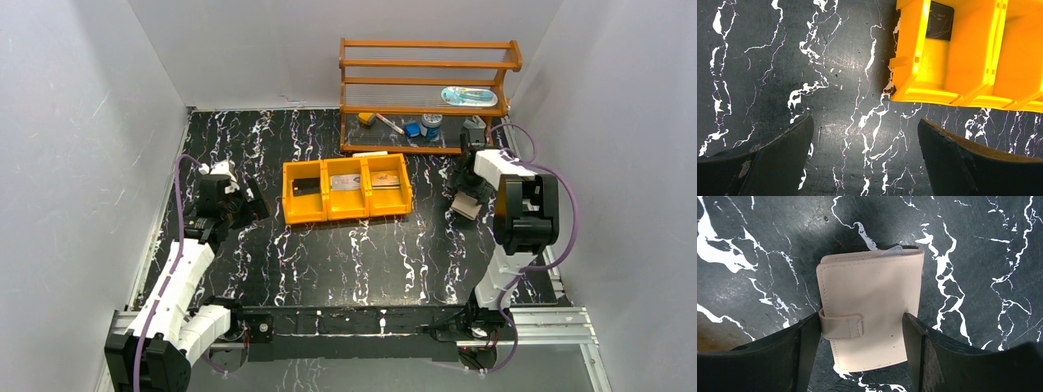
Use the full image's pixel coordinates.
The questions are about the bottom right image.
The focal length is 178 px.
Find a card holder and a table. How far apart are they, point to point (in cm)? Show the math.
Card holder: at (872, 294), depth ≈ 13.0 cm
Table: at (758, 237), depth ≈ 12.2 cm
Difference across the image ≈ 8.9 cm
Depth difference = 13.0 - 12.2 = 0.8 cm
Total distance = sqrt(difference across the image^2 + depth difference^2) = sqrt(8.9^2 + 0.8^2) = 8.9 cm
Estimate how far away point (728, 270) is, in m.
0.130
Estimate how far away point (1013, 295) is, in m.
0.166
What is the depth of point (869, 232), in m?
0.128
